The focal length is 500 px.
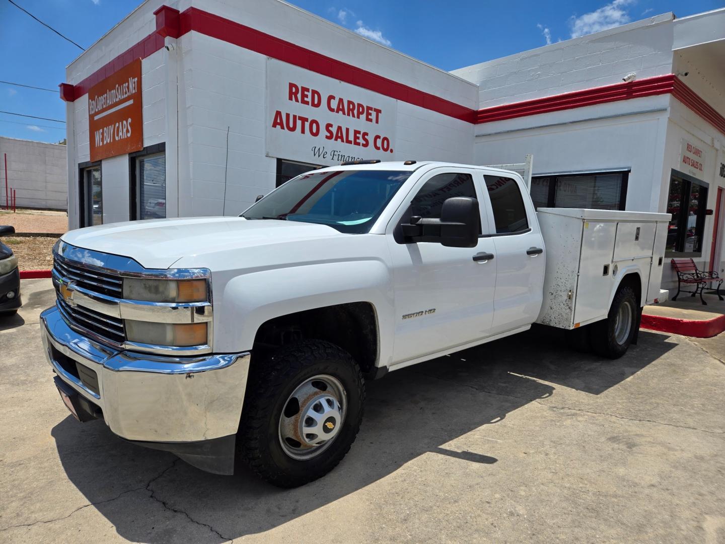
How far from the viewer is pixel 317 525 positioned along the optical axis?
2602mm

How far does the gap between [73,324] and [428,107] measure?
9.97 m

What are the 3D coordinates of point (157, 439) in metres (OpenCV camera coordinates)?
(-1.00, 0.82, 2.44)

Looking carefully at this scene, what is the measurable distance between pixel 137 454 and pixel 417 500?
6.04 feet

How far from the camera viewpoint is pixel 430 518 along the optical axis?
105 inches

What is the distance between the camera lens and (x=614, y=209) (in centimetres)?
1040

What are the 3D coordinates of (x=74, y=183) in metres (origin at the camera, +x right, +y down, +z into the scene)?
(-7.14, -2.19, 12.42)

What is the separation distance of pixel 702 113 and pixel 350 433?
11292 millimetres

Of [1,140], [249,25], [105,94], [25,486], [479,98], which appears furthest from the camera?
[1,140]

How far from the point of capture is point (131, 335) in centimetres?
248

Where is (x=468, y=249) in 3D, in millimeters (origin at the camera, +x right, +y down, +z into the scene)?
(816, -176, 3861)

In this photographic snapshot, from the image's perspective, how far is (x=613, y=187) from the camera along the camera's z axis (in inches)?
402

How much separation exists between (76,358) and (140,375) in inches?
22.8

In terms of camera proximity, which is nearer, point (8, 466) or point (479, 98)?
point (8, 466)

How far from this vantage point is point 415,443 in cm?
356

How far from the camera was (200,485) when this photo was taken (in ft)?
9.73

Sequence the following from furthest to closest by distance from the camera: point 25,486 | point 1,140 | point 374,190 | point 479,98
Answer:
point 1,140 > point 479,98 > point 374,190 > point 25,486

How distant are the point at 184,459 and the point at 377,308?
4.50 ft

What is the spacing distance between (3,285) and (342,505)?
17.9 ft

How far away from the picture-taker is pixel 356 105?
9938 millimetres

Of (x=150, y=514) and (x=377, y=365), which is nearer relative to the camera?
(x=150, y=514)

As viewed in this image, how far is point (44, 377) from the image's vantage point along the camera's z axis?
4551 mm

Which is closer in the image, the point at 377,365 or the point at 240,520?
the point at 240,520
